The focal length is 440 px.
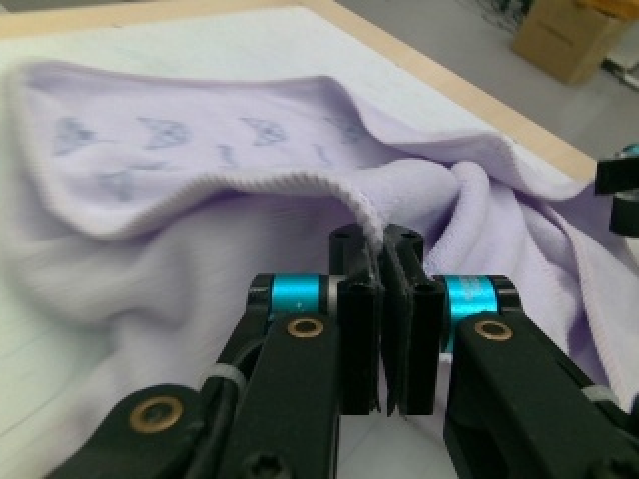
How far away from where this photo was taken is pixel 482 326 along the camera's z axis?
7.2 centimetres

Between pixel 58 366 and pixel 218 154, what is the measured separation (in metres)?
0.136

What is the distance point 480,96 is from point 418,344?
41.4cm

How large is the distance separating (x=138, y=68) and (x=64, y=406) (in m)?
0.223

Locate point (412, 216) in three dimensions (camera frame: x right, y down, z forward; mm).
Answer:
(32, -8, 150)

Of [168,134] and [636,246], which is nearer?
[168,134]

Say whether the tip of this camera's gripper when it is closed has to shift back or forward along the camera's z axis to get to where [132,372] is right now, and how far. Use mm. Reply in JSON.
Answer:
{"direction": "forward", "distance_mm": 26}

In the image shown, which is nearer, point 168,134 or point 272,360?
point 272,360

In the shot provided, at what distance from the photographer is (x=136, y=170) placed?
0.215m

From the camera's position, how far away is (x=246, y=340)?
75mm

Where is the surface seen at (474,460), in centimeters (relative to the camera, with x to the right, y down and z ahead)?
(2.5, 3.6, 7.0)

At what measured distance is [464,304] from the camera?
0.262ft

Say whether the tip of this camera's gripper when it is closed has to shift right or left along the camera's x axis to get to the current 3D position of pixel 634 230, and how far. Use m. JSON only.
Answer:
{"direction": "right", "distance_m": 0.143}

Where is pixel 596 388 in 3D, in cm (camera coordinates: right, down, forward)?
(4.0, 2.1, 6.1)

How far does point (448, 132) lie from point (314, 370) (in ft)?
0.633

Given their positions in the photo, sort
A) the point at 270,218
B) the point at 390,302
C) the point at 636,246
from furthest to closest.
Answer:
1. the point at 636,246
2. the point at 270,218
3. the point at 390,302

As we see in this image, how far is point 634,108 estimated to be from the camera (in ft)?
7.662

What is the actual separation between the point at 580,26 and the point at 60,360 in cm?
268.4

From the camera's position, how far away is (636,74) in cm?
271.0

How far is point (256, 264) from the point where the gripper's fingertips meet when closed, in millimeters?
38

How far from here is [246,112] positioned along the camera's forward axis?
0.929 feet

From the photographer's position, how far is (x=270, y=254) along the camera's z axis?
0.445 feet

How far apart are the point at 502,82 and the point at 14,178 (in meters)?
2.293

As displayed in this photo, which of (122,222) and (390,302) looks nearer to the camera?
(390,302)

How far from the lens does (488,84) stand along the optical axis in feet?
6.730

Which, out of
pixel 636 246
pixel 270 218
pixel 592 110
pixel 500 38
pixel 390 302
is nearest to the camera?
pixel 390 302

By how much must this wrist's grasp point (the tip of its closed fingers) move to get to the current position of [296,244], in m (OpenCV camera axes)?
(-0.020, -0.006, 0.024)
